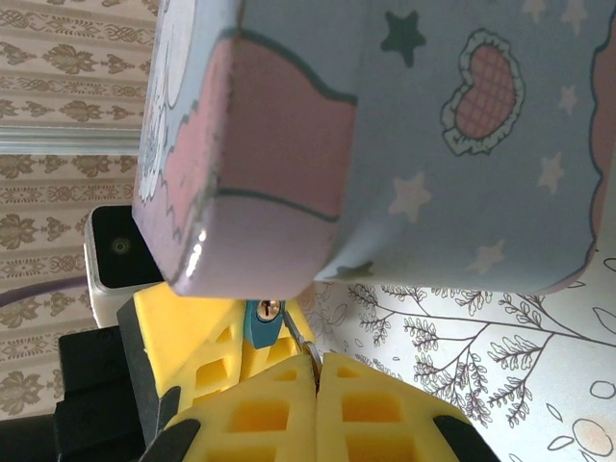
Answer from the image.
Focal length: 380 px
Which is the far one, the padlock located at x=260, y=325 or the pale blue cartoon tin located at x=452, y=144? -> the padlock
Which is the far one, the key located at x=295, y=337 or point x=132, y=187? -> point x=132, y=187
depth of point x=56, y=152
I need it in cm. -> 75.0 cm
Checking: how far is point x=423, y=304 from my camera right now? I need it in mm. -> 147 mm
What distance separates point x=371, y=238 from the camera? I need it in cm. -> 5.5 cm
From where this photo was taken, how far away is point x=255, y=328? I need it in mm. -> 110 mm
